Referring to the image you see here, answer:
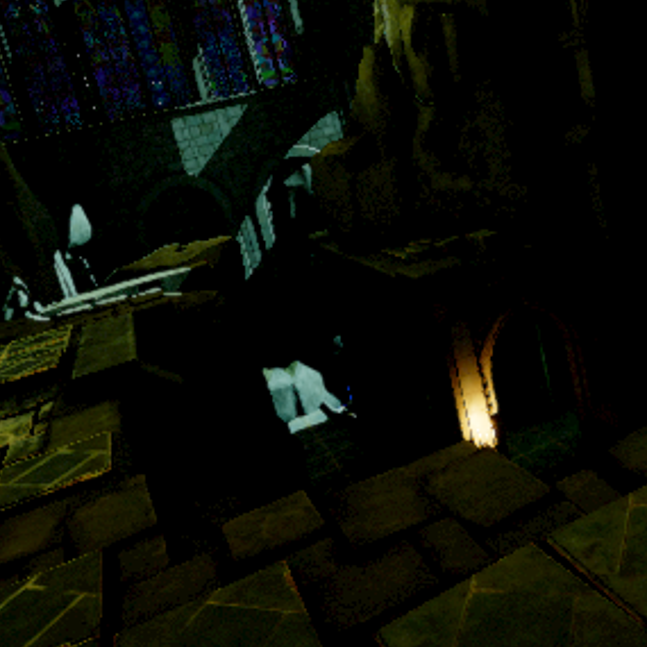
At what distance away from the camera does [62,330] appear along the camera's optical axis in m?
14.9

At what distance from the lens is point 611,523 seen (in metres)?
4.54

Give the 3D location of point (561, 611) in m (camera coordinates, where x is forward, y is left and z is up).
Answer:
(4.00, -1.31, -1.53)

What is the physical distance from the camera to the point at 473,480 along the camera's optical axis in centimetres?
562

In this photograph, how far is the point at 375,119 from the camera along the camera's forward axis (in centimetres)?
1812

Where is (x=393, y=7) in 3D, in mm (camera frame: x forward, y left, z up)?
(16838, -1743, 7733)

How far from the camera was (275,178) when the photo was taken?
103 ft

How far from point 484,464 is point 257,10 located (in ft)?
185

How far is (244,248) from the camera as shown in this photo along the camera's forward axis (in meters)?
31.2

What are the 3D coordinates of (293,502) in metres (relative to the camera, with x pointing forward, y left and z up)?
(6.07, 0.19, -1.38)

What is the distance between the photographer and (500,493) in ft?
17.6

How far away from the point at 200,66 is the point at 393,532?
27.4m

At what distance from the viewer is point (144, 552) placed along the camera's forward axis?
6203mm

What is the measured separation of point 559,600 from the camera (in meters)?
4.08

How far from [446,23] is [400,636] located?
48.6 ft
